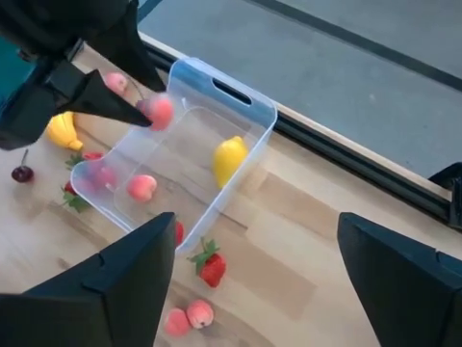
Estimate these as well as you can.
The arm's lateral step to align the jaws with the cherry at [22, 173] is 272 mm left.
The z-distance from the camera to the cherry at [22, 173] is 376 mm.
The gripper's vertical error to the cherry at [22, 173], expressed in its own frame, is 77 mm down.
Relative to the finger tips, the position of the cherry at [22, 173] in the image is higher.
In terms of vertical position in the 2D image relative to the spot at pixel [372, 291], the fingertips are further up.
